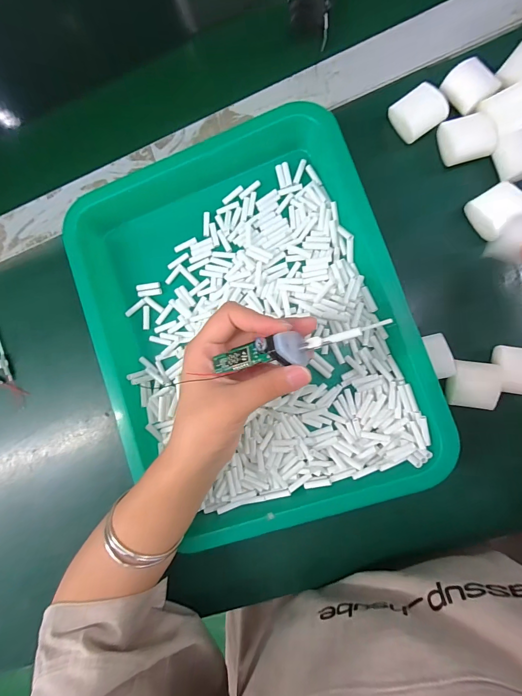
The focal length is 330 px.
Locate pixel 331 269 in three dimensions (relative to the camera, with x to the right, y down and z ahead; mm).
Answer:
(61, -68, 285)

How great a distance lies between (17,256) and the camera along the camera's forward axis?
34.6 centimetres

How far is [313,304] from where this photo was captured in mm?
285

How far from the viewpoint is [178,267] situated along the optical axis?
1.019 ft

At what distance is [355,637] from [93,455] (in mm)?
269

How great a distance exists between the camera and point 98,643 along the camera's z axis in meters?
0.219

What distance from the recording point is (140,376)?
0.304 m

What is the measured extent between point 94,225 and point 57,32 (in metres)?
0.934

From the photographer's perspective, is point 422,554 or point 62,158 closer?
point 422,554

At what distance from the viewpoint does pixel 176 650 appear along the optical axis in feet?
0.795

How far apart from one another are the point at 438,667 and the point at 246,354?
19.8 cm

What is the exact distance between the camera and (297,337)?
19.9 cm

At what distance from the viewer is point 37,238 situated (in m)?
0.342

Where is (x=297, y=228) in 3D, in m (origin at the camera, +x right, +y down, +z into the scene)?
(0.033, -0.107, 0.294)

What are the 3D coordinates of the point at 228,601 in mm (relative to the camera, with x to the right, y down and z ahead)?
(-29, 227, 294)

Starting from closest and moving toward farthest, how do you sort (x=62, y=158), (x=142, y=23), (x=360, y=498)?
1. (x=360, y=498)
2. (x=62, y=158)
3. (x=142, y=23)

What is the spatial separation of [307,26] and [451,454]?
0.407 m

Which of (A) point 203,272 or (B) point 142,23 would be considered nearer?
(A) point 203,272

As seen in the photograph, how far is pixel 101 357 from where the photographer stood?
0.290m

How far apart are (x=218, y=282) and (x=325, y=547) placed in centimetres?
26.3

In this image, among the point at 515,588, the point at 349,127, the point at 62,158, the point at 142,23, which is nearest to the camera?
the point at 515,588

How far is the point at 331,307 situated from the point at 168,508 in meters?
0.199
